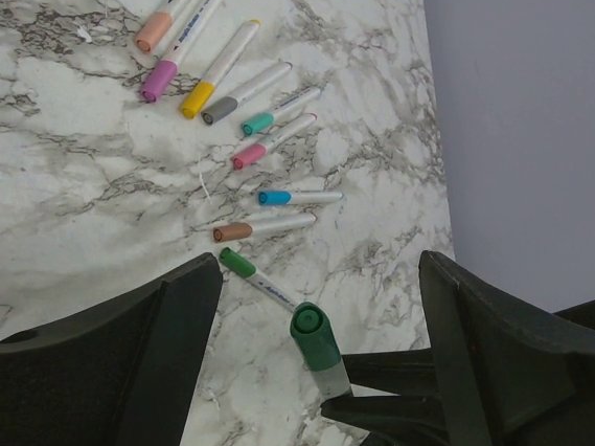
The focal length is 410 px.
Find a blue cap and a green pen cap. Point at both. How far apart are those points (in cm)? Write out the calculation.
Blue cap: at (268, 198), depth ≈ 35.2 cm
Green pen cap: at (312, 335), depth ≈ 13.4 cm
Difference in the image plane ≈ 7.2 cm
Depth difference = 35.2 − 13.4 = 21.8 cm
Distance = √(difference in the image plane² + depth difference²) = √(7.2² + 21.8²) = 23.0 cm
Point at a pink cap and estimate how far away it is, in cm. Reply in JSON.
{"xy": [163, 72], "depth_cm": 27.4}
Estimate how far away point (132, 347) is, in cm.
8.4
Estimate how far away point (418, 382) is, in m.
0.17
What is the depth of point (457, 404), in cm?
10.5
